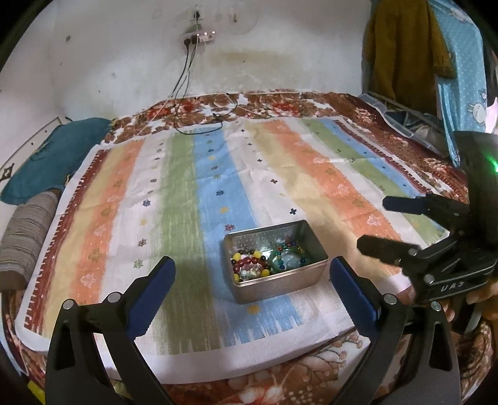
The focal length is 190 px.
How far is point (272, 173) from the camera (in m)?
0.516
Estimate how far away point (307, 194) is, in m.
0.455
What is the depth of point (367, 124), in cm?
92.1
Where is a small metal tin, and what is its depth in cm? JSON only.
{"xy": [265, 238], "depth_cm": 31.7}
